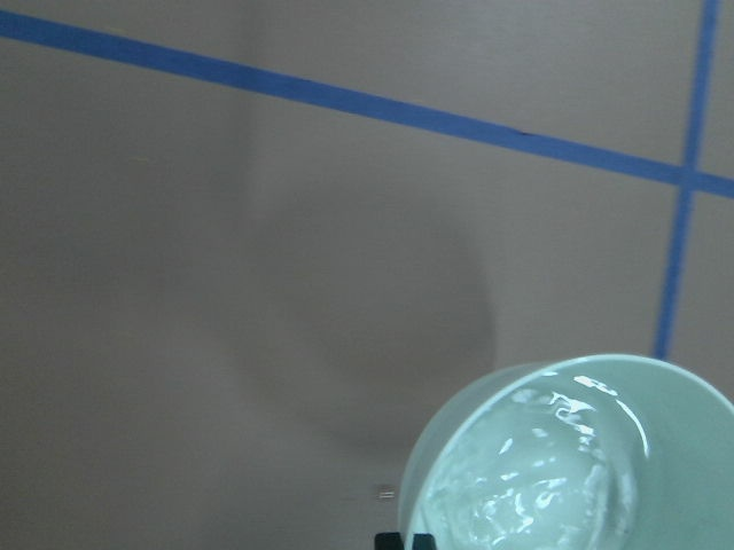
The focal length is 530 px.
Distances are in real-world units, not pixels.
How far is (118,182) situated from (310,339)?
10.1 centimetres

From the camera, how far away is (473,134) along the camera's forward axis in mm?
240

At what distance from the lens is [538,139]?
0.808 ft

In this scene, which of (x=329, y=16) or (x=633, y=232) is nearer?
(x=329, y=16)

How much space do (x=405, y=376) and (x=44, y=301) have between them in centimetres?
15.3

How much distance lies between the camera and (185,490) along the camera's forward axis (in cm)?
22.8

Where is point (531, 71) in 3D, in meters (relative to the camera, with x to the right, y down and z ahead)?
(0.075, -0.094, 0.243)

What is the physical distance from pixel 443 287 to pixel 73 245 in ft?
0.510

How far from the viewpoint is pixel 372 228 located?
23.5 centimetres

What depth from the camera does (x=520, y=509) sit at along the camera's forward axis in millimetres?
216

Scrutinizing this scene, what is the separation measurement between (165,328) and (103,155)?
0.241 ft

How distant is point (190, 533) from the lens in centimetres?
23.0

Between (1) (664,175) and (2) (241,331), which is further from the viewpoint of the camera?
(1) (664,175)

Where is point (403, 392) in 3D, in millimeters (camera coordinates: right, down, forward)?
(17, 53, 244)

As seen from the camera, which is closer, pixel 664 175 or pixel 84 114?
pixel 84 114

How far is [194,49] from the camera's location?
214 millimetres

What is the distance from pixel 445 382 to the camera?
0.248m

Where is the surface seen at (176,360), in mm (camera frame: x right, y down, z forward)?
(-80, 35, 223)

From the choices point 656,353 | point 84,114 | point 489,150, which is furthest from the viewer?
point 656,353

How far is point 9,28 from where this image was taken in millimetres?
200

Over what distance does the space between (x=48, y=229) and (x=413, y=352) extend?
0.523 ft

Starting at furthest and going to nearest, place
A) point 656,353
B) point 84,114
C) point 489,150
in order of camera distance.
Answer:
1. point 656,353
2. point 489,150
3. point 84,114

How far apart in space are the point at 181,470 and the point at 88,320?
74 millimetres
